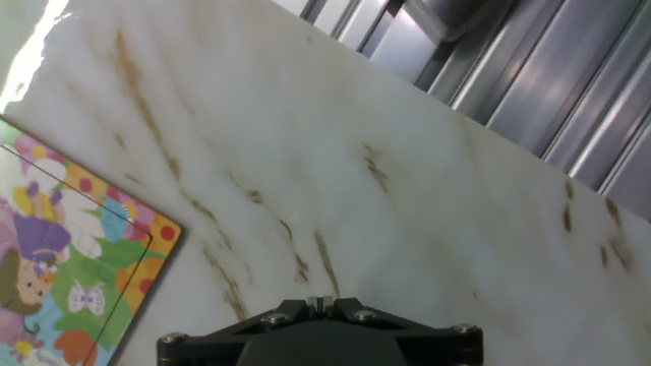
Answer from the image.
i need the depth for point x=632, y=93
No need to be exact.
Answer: About 11 inches from the camera.
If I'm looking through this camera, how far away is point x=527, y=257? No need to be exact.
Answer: 11 inches or so.
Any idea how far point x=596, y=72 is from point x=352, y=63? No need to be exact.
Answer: Around 6 inches.
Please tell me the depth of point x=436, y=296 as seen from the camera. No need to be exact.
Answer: Point x=436, y=296 sits about 11 inches away.
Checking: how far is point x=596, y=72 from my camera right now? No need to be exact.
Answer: Somewhere near 11 inches.
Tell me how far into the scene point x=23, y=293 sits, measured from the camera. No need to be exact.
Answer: Maybe 12 inches.
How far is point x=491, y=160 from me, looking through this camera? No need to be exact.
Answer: It's about 11 inches away.
